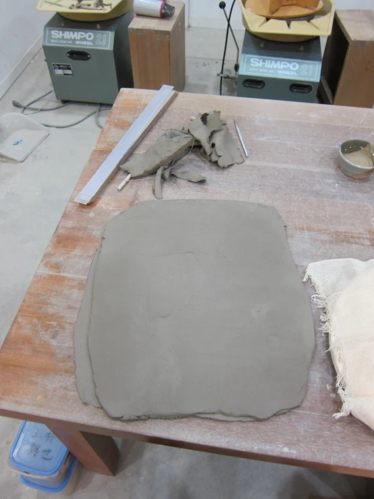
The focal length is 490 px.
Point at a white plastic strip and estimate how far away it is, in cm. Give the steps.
Position in the image: (125, 144)
Endpoints: (81, 202), (171, 86)
Apparent size = sqrt((171 - 81)^2 + (202 - 86)^2) = 147 px
Real size: about 36.5 cm
Distance from the camera = focal length * real size / apparent size = 490 * 36.5 / 147 = 121.7 cm
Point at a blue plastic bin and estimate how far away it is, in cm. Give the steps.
Position in the image: (39, 453)
Endpoints: (17, 435), (65, 474)
Apparent size = sqrt((65 - 17)^2 + (474 - 435)^2) = 62 px
Real size: about 14.6 cm
Distance from the camera = focal length * real size / apparent size = 490 * 14.6 / 62 = 115.4 cm
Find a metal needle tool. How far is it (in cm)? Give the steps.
Position in the image: (241, 138)
Endpoints: (234, 119), (247, 156)
Apparent size = sqrt((247 - 234)^2 + (156 - 119)^2) = 39 px
Real size: about 10.1 cm
Distance from the camera = focal length * real size / apparent size = 490 * 10.1 / 39 = 126.9 cm
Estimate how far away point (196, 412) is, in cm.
86.5
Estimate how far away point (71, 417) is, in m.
0.87
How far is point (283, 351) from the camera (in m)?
0.91
